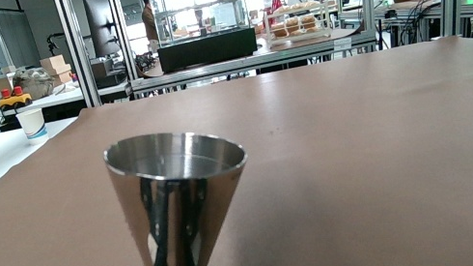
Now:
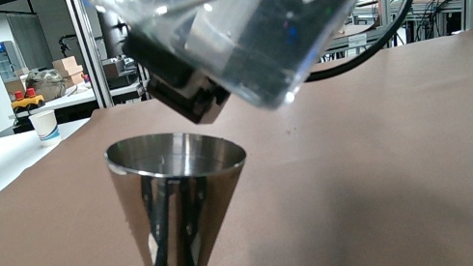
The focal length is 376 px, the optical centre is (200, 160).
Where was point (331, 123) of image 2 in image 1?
[312, 124]
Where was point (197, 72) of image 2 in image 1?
moved
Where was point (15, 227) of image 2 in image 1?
[2, 223]
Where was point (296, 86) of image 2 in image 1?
moved
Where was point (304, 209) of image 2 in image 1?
[282, 205]
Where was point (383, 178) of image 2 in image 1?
[358, 176]
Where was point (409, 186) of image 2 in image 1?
[382, 184]
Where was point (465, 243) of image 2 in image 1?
[428, 236]
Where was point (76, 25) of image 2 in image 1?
[64, 23]
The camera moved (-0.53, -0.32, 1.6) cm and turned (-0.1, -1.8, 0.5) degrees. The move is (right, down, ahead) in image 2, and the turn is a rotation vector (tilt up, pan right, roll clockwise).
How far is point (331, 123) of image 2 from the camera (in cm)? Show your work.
In image 1: (312, 124)
Lens distortion: small
With the camera's turn undone = (312, 124) rotated by (0.1, 1.8, -0.5) degrees = (325, 122)
Disparity in x = 325 − 331 = -6 px, too small to triangulate
Depth by eye ≈ 61.9 cm
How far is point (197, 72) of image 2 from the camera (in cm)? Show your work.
In image 1: it moved, so can't triangulate
Depth by eye ≈ 20.0 cm
